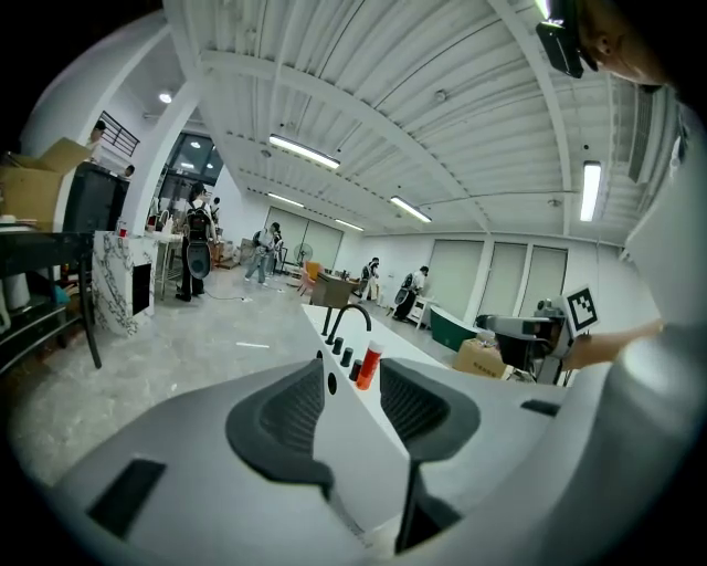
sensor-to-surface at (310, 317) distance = 1.2 m
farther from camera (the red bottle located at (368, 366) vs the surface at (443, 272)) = The surface at (443, 272)
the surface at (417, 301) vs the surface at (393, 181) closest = The surface at (393, 181)
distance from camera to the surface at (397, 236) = 6.3 m
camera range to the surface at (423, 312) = 4.0 m
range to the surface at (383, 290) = 6.2 m
